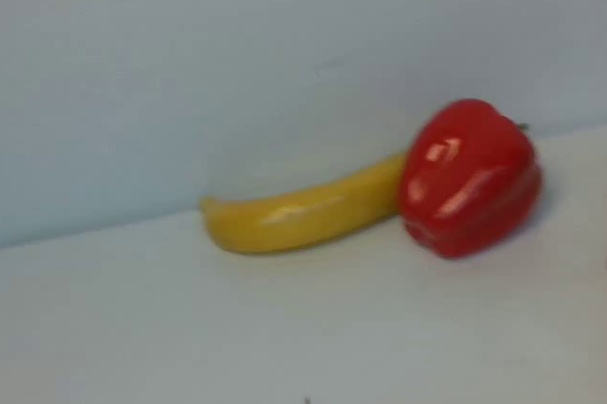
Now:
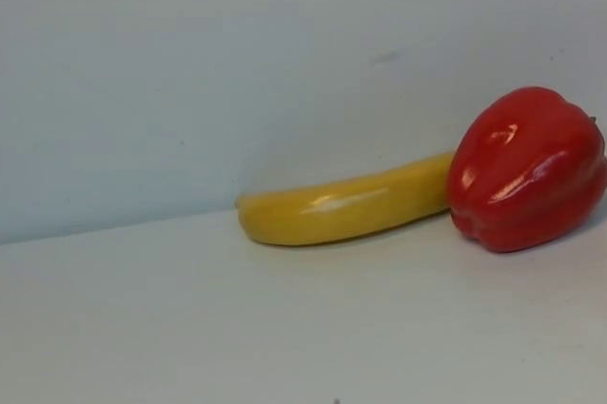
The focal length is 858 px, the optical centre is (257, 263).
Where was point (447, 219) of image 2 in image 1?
[399, 222]
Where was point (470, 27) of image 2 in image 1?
[413, 35]
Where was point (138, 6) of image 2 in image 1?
[93, 31]
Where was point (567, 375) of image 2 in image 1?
[510, 385]
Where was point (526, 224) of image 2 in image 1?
[471, 233]
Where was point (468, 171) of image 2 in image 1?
[415, 184]
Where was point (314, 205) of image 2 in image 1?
[276, 216]
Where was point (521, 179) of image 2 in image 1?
[464, 193]
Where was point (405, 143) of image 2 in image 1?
[356, 141]
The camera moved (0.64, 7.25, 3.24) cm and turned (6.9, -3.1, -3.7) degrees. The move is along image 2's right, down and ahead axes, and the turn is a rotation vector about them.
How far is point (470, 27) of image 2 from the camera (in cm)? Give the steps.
In image 1: (413, 35)
Lens distortion: small
Corrected for the turn = (413, 35) rotated by (-6.9, 3.1, 3.7) degrees = (468, 152)
Disparity in y = 152 - 27 = 125 px
Pixels from centre = 152 - 263 = -111 px
Depth = (focal length * move down - pixels from centre * move ahead) / disparity = (858 * 7.25 - (-111) * 3.24) / 125 = (6220.5 - (-359.64)) / 125 = 6580.14 / 125 = 52.6 cm
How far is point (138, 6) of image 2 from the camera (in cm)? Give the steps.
In image 1: (93, 31)
Lens distortion: small
Corrected for the turn = (93, 31) rotated by (-6.9, 3.1, 3.7) degrees = (156, 132)
Disparity in y = 132 - 6 = 126 px
Pixels from centre = 132 - 263 = -131 px
Depth = (focal length * move down - pixels from centre * move ahead) / disparity = (858 * 7.25 - (-131) * 3.24) / 126 = (6220.5 - (-424.44)) / 126 = 6644.94 / 126 = 52.7 cm
